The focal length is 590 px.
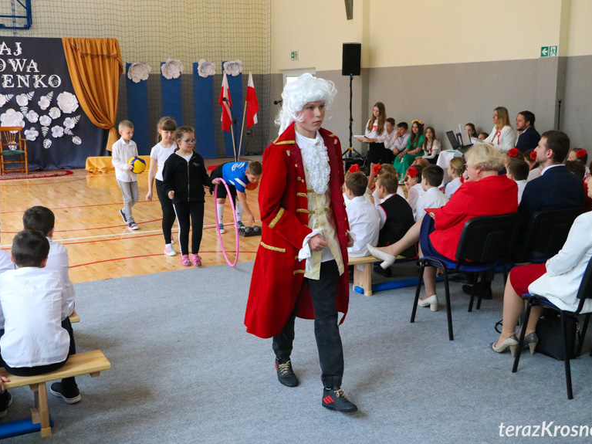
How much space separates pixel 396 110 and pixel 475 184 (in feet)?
26.8

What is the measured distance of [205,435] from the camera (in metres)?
2.72

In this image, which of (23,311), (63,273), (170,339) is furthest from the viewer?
(170,339)

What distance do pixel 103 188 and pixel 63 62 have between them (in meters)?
3.96

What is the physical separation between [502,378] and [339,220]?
1312mm

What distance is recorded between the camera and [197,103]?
14.6 metres

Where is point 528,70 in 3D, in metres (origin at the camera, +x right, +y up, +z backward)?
(3.46, 2.25, -8.76)

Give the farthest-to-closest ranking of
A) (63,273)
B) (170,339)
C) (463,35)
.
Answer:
(463,35) > (170,339) > (63,273)

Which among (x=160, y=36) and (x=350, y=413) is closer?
(x=350, y=413)

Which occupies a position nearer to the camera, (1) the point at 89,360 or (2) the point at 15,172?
(1) the point at 89,360

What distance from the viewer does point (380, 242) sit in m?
4.90

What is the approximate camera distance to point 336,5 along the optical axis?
1260cm

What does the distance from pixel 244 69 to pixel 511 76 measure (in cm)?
809

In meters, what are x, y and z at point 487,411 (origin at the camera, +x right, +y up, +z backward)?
(0.94, -0.93, -2.89)

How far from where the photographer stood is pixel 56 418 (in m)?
2.86

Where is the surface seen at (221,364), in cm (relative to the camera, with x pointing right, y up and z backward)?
(-44, -84, -345)

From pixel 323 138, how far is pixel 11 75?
1156 cm

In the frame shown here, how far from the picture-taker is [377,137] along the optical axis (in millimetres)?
11246

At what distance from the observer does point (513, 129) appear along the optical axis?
899cm

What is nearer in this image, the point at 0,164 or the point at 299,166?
the point at 299,166

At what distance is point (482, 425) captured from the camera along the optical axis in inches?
109

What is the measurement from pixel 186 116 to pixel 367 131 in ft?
17.2

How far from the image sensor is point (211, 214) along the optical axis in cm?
815
